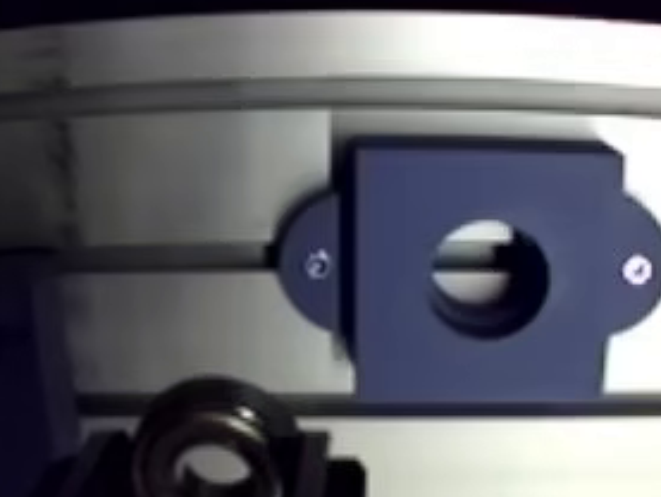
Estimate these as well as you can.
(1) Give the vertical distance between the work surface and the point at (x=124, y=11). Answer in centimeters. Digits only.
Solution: 0.0
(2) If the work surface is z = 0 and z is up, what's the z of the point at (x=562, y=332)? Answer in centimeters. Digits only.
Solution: 2.6
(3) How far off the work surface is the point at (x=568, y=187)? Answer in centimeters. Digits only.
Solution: 2.5
